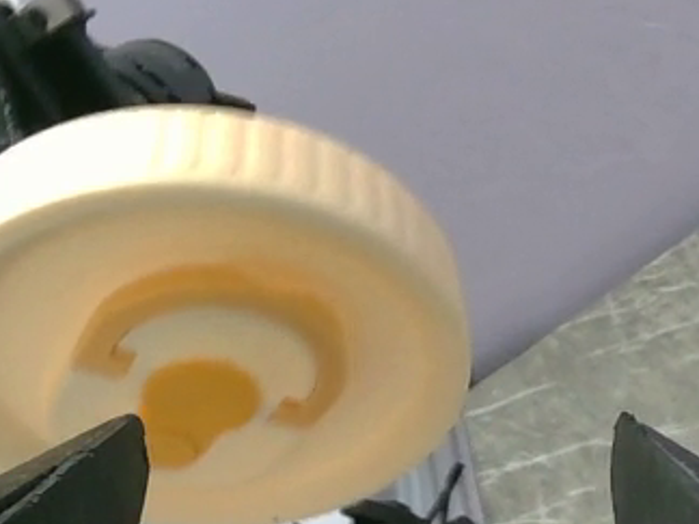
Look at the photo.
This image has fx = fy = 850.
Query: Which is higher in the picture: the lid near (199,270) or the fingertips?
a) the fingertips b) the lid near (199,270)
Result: b) the lid near (199,270)
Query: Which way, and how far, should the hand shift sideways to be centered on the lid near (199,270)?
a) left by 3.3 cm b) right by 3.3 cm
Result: a) left by 3.3 cm
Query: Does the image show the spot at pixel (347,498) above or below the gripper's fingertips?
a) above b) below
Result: b) below
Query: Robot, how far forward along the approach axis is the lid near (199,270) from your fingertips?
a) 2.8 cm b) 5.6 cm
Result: a) 2.8 cm
